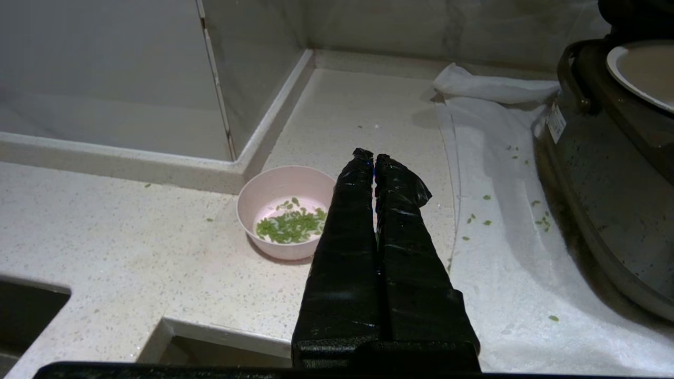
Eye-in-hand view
Prompt: So how far away from us is the bowl at pixel [284, 210] in this picture in cm? A rough figure will do.
Response: I'd estimate 43 centimetres.

Prompt: Is it more than 70 centimetres from the camera to the surface at [635, 122]? Return a boolean.
Response: false

Prompt: Find the distance between the surface at [253, 263] and the camera. Use cm. A rough figure will do.
Response: The depth is 38 centimetres.

Prompt: camera to the surface at [167, 72] longer than camera to the surface at [202, 180]? Return a boolean.
Response: false

Prompt: In three-dimensional space, how far apart are the bowl at pixel [284, 210] and the surface at [494, 62] in cm? A rough figure will do.
Response: Roughly 54 centimetres in a straight line.

Prompt: Are the camera and the surface at [48, 118] separated by more than 90 centimetres? Return a boolean.
Response: false

